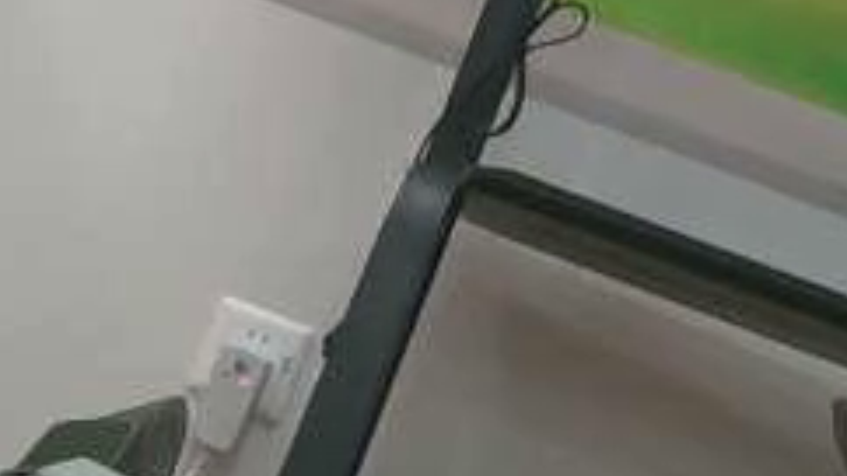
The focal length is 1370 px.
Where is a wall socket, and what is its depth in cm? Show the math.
Position in the image: (257, 355)
Endpoints: (220, 449), (272, 311)
Span in pixels = sqrt((272 - 220)^2 + (449 - 311)^2) = 147 px
Actual span ≈ 12.2 cm
Distance from the camera = focal length * actual span / span in pixels = 1370 * 12.2 / 147 = 113.7 cm
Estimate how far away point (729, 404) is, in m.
1.174
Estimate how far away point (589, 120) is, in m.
1.211
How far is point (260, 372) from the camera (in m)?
1.140
